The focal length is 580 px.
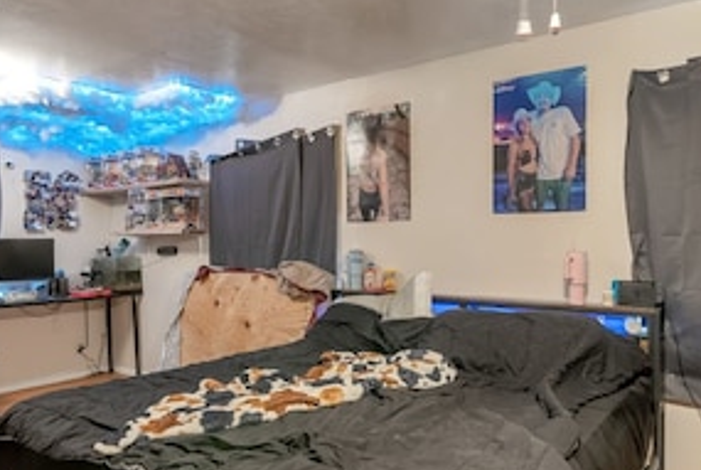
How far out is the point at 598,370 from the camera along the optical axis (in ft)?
8.12

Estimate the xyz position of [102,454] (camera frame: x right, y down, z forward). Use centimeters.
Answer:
(-69, 61, 159)

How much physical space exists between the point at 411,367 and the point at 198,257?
2.96 meters

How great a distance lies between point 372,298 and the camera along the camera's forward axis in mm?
3429

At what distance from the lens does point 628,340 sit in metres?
2.58

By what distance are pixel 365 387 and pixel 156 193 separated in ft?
11.2

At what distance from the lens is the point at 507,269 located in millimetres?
3207

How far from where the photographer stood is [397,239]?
12.1 ft

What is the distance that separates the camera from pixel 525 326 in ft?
8.79

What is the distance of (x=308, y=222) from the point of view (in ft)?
13.4

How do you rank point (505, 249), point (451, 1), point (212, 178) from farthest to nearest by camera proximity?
point (212, 178) → point (505, 249) → point (451, 1)

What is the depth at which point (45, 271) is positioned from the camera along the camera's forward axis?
16.3 feet

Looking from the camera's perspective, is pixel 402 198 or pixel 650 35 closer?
pixel 650 35

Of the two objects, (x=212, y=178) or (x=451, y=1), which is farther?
(x=212, y=178)

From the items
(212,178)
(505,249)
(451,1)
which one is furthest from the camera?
(212,178)

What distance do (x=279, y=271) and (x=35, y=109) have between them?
2254 millimetres

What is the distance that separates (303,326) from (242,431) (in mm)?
2094

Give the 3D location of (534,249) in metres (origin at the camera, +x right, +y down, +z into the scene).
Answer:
(0.99, 0.08, 3.11)

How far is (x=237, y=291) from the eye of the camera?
435 cm

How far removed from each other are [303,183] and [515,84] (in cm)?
162

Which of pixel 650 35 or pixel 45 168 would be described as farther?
pixel 45 168

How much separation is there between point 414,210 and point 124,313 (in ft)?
10.8

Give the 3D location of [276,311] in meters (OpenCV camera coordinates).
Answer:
(-0.52, 0.53, 4.02)
